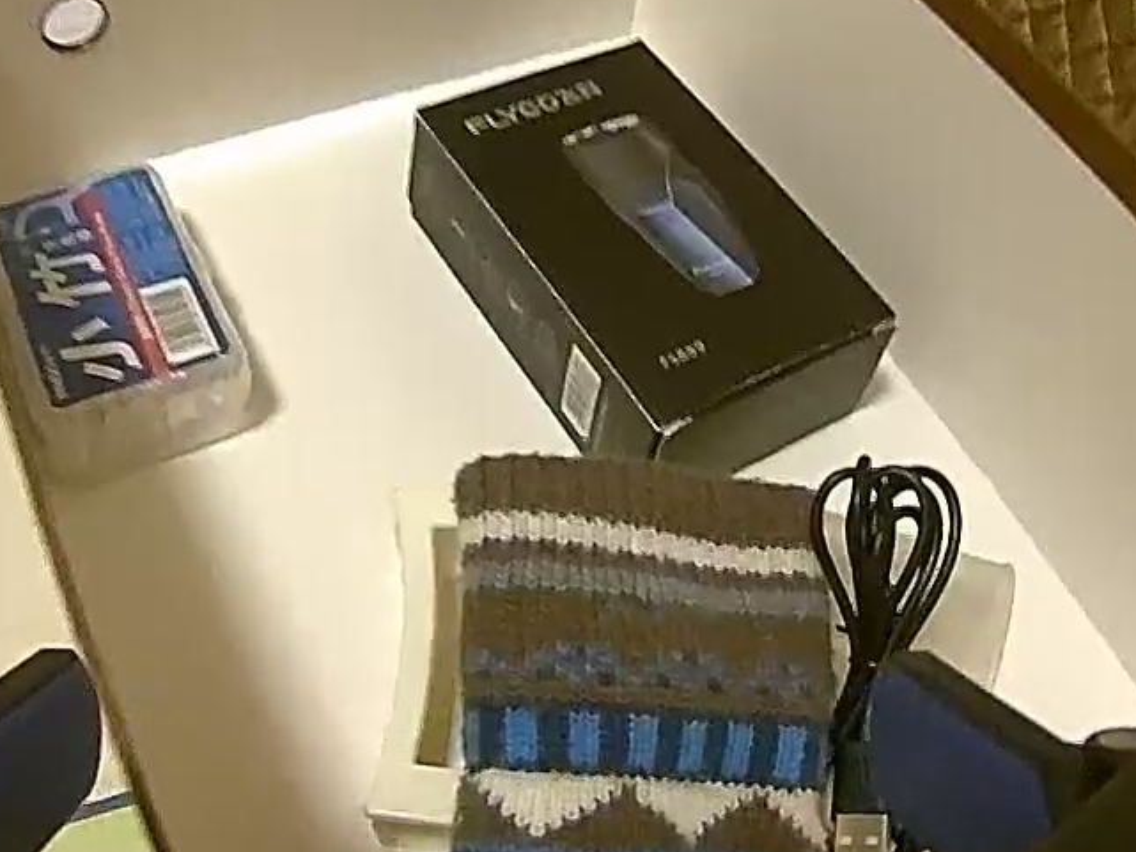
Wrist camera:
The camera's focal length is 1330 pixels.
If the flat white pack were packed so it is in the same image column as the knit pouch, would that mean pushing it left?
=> yes
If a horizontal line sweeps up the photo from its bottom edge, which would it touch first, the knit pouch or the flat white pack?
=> the knit pouch
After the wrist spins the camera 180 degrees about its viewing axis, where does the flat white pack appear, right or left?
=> left
